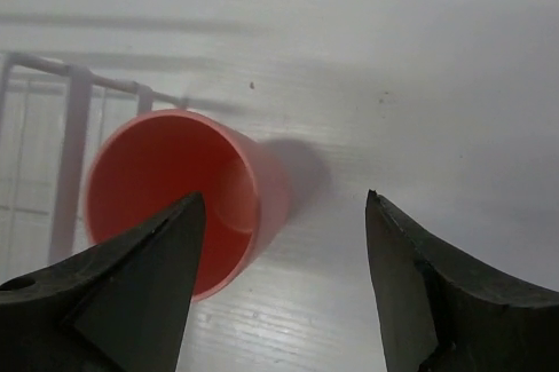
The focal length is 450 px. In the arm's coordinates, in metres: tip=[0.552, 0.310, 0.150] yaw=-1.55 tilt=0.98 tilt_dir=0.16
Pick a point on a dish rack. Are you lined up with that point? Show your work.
Dish rack: pixel (16, 124)
Where the gripper would land if it went straight down: (337, 200)
Gap right in the picture: about -0.230 m
Gap up in the picture: about 0.055 m
Picture right, in the arm's axes = (cos(yaw), sin(yaw)) = (cos(-1.55), sin(-1.55)) = (0.021, -1.000)
Picture up, in the arm's axes = (-sin(yaw), cos(yaw)) = (1.000, 0.021)
Move = gap right * picture right + gap up * picture up = -0.230 * (0.021, -1.000) + 0.055 * (1.000, 0.021) = (0.050, 0.231) m
New position = tip + move = (0.552, 0.310) + (0.050, 0.231) = (0.602, 0.541) m
Length of the move = sqrt(0.050^2 + 0.231^2) = 0.236 m
Lined up (within 0.02 m)? 0.236 >= 0.02, so no
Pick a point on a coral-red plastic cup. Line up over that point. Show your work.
Coral-red plastic cup: pixel (168, 153)
Where the gripper would land if it went straight down: (337, 200)
Gap right in the picture: about -0.074 m
Gap up in the picture: about 0.025 m
Picture right, in the arm's axes = (cos(yaw), sin(yaw)) = (cos(-1.55), sin(-1.55)) = (0.021, -1.000)
Picture up, in the arm's axes = (-sin(yaw), cos(yaw)) = (1.000, 0.021)
Move = gap right * picture right + gap up * picture up = -0.074 * (0.021, -1.000) + 0.025 * (1.000, 0.021) = (0.023, 0.075) m
New position = tip + move = (0.552, 0.310) + (0.023, 0.075) = (0.575, 0.385) m
Length of the move = sqrt(0.023^2 + 0.075^2) = 0.078 m
Lined up to begin with (within 0.02 m)? 0.078 >= 0.02, so no
